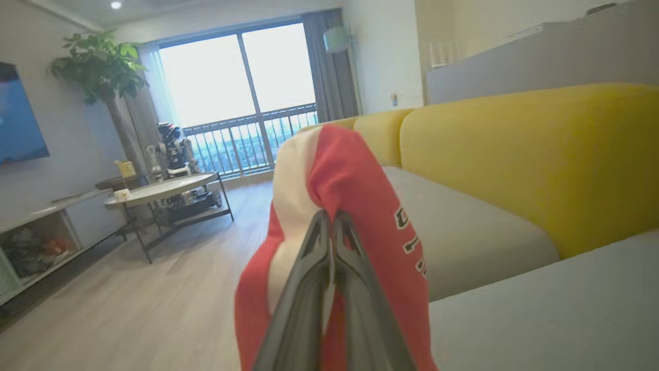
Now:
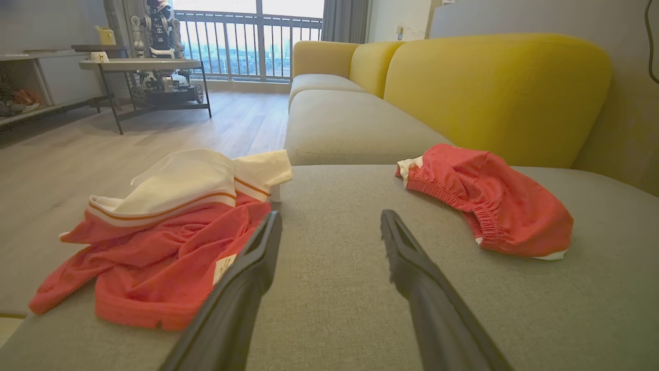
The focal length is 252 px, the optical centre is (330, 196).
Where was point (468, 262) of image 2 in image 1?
out of view
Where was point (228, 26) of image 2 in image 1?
[233, 129]
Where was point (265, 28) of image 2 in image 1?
[266, 123]
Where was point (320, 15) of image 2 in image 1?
[312, 100]
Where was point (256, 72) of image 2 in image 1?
[265, 162]
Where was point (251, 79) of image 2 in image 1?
[262, 169]
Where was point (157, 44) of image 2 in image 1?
[173, 164]
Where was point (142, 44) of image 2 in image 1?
[159, 168]
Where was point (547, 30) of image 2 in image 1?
[572, 74]
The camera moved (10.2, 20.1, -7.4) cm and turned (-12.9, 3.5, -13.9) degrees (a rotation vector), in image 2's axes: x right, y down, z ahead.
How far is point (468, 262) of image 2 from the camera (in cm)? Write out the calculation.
In image 1: out of view, so can't triangulate
Depth: about 28.3 cm
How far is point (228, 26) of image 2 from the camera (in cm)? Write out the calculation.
In image 1: (233, 129)
Lens distortion: small
Without the rotation = (233, 129) rotated by (12.9, -3.5, 13.9) degrees = (233, 34)
Parallax in y = 34 - 26 = 8 px, too small to triangulate
Depth: about 338.7 cm
